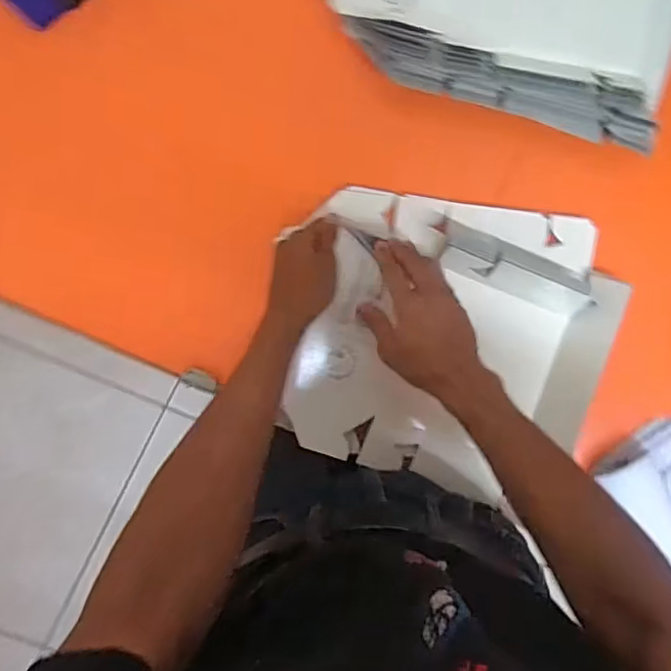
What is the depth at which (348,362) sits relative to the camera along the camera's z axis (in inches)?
24.25

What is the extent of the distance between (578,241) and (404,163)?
0.52 m

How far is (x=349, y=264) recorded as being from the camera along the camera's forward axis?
587 millimetres

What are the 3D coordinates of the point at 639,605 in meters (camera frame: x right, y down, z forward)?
(0.210, 0.185, 0.374)

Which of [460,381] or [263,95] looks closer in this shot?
[460,381]

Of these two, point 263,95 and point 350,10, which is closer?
point 350,10

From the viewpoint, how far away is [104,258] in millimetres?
849

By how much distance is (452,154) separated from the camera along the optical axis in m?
1.02

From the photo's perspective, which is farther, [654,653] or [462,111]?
[462,111]

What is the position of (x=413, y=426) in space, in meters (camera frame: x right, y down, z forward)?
(0.089, 0.096, 0.629)

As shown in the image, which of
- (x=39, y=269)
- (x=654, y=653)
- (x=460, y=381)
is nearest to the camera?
(x=654, y=653)

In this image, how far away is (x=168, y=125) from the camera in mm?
810

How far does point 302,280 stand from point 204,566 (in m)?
0.25

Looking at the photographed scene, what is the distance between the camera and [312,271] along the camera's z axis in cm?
56.6

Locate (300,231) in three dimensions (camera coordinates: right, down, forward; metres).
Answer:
(-0.031, -0.107, 0.577)

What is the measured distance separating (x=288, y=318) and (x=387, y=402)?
15.9cm

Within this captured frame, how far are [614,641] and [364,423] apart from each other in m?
0.31

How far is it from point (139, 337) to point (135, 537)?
533mm

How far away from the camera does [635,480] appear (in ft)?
2.03

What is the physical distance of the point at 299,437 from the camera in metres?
0.61

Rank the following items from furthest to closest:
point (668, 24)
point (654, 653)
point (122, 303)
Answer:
1. point (122, 303)
2. point (668, 24)
3. point (654, 653)

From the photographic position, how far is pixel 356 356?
616mm

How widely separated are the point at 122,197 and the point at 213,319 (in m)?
0.23
